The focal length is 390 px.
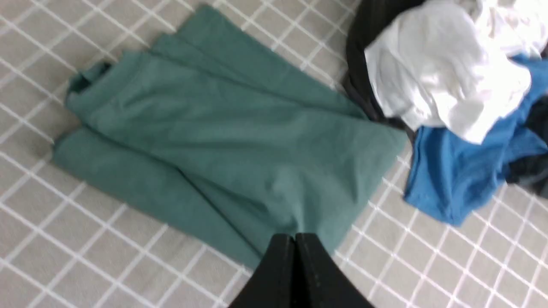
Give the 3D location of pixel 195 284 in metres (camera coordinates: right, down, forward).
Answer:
(-0.090, 0.130, 0.408)

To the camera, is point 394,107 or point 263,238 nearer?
point 263,238

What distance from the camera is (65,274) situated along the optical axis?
383 mm

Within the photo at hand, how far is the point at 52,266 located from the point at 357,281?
32.5 cm

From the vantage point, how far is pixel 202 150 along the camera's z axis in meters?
0.40

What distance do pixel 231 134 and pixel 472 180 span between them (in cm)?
32.8

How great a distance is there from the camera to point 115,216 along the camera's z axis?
0.41 m

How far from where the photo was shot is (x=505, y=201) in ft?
1.81

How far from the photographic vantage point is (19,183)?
39.9cm

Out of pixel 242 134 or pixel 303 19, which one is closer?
pixel 242 134

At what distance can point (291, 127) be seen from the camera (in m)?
0.47

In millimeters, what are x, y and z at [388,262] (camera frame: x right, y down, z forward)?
(130, 124, 477)

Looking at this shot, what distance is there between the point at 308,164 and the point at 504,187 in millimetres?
313

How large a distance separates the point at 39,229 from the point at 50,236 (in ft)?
0.04

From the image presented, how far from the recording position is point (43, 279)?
14.87 inches

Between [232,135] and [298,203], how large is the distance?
4.18 inches

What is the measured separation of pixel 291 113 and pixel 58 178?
26.8 cm

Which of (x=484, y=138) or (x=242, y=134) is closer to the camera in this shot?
(x=242, y=134)

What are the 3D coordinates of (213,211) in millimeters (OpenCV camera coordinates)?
(-71, 52, 402)

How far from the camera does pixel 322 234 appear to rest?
16.17 inches

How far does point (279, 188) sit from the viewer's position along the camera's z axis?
408mm
